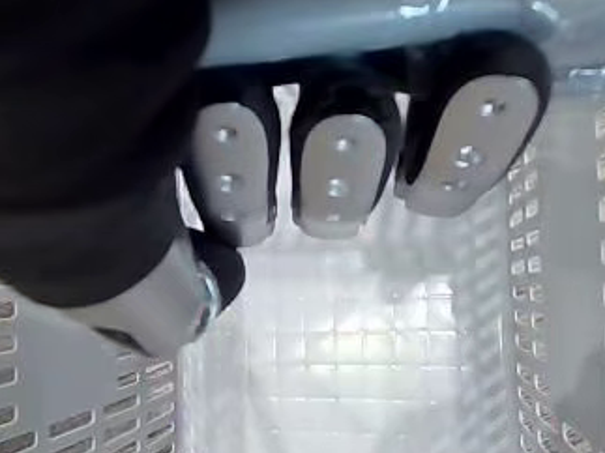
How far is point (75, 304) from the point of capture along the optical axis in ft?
0.27

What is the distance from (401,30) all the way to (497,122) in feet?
0.06

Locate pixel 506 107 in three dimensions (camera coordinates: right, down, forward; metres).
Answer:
(0.026, -0.015, 0.078)

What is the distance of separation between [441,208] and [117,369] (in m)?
0.24

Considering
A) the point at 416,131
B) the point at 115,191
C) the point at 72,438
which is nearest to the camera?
the point at 115,191

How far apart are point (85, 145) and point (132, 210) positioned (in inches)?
0.54

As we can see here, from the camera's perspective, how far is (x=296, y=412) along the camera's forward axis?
0.36 metres

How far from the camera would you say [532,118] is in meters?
0.08

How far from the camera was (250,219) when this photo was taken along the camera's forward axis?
105 millimetres

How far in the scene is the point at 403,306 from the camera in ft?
1.18

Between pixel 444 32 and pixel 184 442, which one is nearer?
pixel 444 32

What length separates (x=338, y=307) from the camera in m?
0.36

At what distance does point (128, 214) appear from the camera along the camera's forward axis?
0.225ft

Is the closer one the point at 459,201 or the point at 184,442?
the point at 459,201

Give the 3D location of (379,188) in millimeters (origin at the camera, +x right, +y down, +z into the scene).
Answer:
(12, -6, 95)

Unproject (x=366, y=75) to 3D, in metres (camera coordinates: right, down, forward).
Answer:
(0.008, -0.021, 0.080)

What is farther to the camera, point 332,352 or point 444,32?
point 332,352

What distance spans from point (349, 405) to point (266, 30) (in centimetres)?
31.5

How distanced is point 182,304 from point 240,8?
48 mm

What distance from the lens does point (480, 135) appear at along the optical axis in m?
0.08

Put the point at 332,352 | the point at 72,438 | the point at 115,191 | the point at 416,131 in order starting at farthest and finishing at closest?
the point at 332,352, the point at 72,438, the point at 416,131, the point at 115,191

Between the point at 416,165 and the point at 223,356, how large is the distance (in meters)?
0.30

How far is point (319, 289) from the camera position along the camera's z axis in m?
0.37
